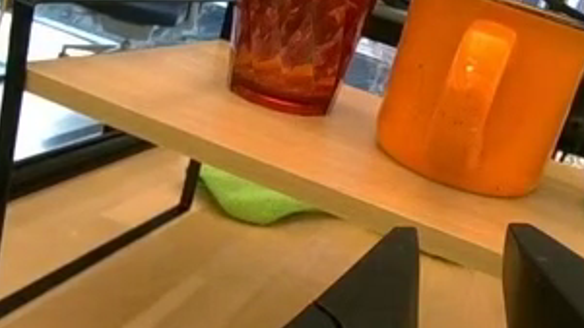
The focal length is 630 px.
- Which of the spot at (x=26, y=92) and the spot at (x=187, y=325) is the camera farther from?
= spot at (x=187, y=325)
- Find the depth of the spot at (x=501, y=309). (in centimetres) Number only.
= 51.5
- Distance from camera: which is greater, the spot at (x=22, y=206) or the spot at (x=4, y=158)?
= spot at (x=22, y=206)
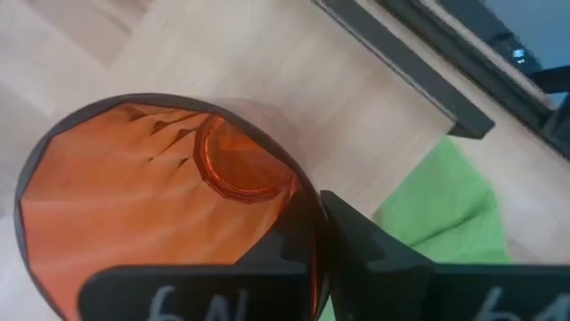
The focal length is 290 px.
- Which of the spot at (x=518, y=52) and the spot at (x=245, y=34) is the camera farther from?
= spot at (x=518, y=52)
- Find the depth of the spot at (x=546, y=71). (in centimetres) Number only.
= 31.6
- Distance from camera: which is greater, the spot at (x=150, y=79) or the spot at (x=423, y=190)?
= spot at (x=423, y=190)
